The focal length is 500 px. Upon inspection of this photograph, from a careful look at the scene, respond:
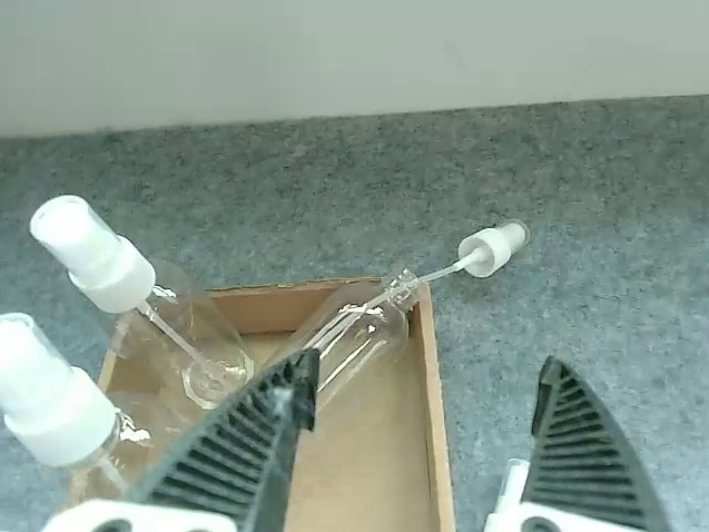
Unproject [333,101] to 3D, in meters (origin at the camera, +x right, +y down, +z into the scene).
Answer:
(-0.015, -0.118, 0.362)

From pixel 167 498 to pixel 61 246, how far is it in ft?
0.34

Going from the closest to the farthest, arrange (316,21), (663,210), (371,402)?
(371,402) → (663,210) → (316,21)

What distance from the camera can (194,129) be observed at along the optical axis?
387 mm

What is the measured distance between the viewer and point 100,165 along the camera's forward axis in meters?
0.38

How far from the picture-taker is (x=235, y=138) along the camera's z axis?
1.228ft

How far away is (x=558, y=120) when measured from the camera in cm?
33.5

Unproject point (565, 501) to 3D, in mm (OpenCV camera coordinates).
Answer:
(34, 37, 79)

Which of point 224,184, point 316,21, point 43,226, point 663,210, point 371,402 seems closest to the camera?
point 43,226

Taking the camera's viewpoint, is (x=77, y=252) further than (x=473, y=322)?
No

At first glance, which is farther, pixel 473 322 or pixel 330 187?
pixel 330 187

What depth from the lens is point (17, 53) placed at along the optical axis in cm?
35.0

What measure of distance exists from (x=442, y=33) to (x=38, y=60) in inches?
10.90

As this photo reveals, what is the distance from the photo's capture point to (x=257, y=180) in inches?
13.64

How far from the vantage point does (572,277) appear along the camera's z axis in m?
0.27

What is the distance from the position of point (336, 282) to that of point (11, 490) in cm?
19.4

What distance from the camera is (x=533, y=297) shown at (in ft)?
0.88

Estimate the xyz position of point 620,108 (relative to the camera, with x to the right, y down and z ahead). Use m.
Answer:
(0.179, -0.106, 0.334)

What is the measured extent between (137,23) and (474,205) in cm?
24.3

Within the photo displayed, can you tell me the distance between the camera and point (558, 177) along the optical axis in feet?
1.01

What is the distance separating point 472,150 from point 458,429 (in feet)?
0.60

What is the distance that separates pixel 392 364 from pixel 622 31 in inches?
9.62

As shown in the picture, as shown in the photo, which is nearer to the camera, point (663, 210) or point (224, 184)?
point (663, 210)
